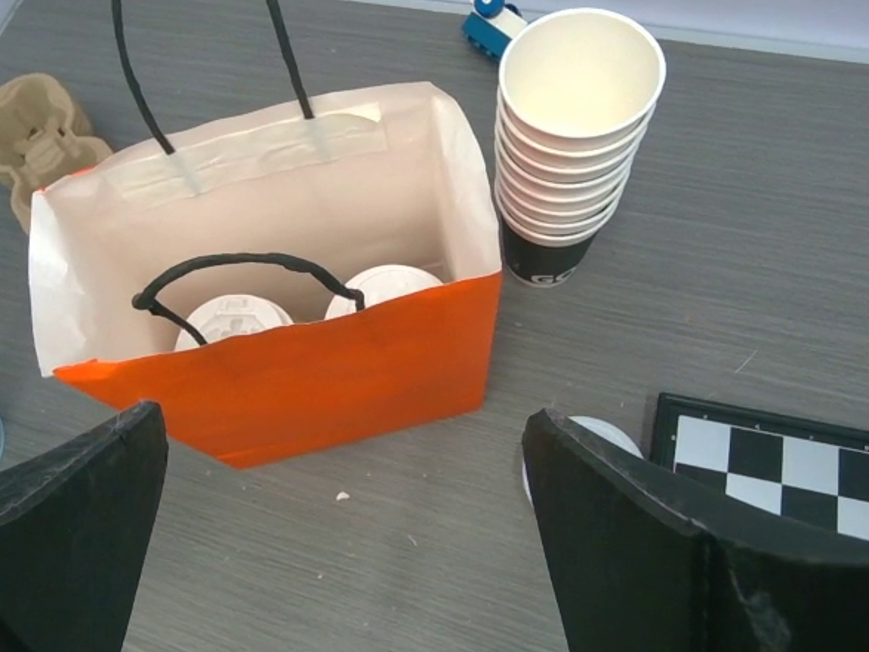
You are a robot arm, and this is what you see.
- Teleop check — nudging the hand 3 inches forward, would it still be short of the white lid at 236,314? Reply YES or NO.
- YES
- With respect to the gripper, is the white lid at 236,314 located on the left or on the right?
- left
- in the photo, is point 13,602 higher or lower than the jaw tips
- lower
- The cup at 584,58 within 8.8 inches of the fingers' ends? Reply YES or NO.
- NO
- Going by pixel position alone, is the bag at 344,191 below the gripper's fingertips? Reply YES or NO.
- NO
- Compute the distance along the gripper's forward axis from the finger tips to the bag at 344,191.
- 9.5 inches
